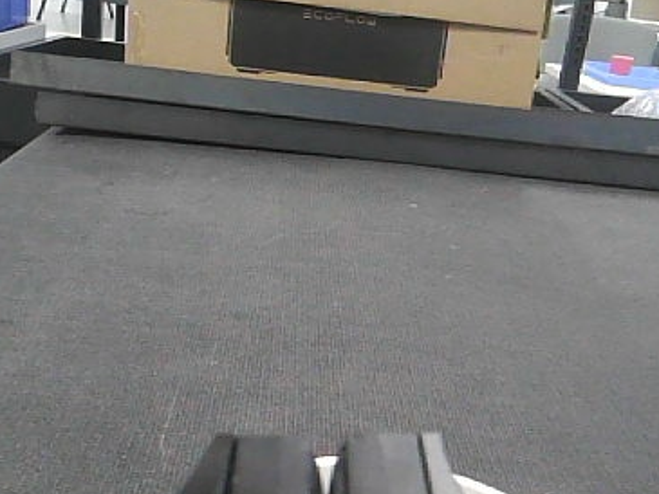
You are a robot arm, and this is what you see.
Camera-to-pixel (510,460) range? A rough figure will do. Answer: 44 cm
Is pixel (490,300) set back farther from the camera than pixel (130,402)? (yes/no) Answer: Yes
distance camera pixel (132,466)
A rough figure will do. Answer: 40 cm
